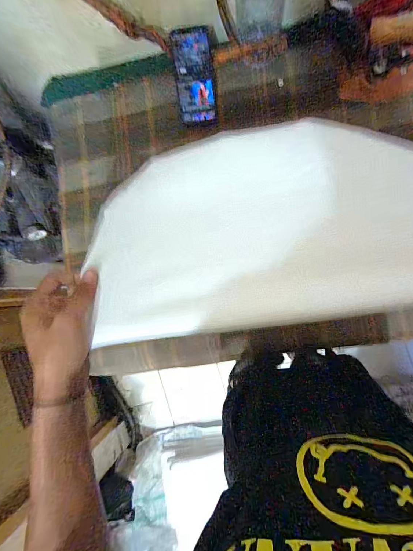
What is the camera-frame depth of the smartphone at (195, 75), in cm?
56.9
